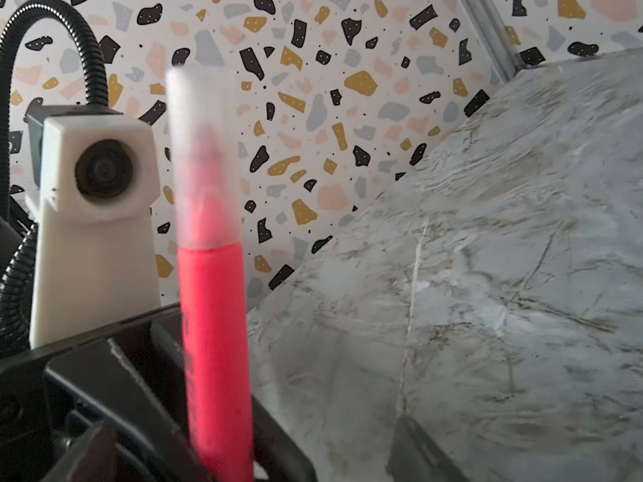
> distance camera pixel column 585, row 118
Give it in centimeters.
57.0
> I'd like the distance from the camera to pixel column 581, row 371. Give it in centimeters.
34.1
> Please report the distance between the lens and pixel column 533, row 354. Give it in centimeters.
37.1
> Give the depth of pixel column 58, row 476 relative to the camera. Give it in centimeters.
7.0
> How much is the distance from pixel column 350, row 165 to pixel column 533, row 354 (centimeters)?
49.3
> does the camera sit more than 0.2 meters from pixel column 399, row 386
Yes.
